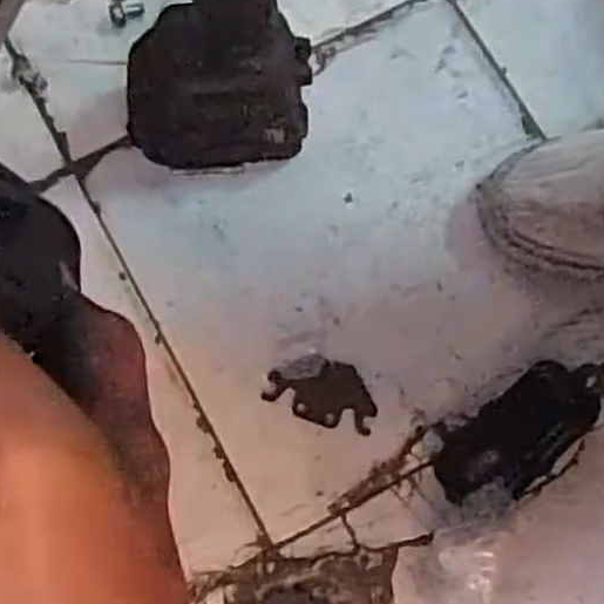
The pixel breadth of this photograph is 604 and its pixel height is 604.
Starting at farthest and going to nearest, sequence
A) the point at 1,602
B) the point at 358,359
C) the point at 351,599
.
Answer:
the point at 358,359 > the point at 351,599 > the point at 1,602

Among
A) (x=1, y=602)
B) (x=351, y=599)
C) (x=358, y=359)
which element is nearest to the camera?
(x=1, y=602)

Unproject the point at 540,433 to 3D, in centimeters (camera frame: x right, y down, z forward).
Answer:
(15.0, 8.3, 51.2)

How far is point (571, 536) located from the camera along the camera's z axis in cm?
50.9

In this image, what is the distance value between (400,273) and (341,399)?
9.8 centimetres

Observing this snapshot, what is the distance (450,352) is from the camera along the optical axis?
0.553 metres

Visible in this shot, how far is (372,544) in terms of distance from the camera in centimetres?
50.9

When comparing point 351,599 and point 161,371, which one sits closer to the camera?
point 351,599

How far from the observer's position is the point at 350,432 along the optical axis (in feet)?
1.748

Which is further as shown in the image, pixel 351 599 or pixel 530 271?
pixel 530 271

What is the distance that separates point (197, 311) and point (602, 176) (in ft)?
0.911

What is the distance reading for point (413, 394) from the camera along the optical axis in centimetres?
54.1

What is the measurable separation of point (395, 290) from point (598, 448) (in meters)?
0.170

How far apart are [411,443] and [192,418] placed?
144 mm

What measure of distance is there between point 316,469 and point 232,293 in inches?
5.25

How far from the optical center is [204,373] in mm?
547

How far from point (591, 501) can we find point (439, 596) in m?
0.118

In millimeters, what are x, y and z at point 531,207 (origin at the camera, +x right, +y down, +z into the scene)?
(148, -59, 539)

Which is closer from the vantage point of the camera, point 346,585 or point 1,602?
point 1,602

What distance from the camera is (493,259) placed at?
0.574m

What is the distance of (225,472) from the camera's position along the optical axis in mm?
526

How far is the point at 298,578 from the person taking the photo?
1.643 feet

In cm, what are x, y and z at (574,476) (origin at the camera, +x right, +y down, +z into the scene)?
(17.6, 11.4, 52.3)
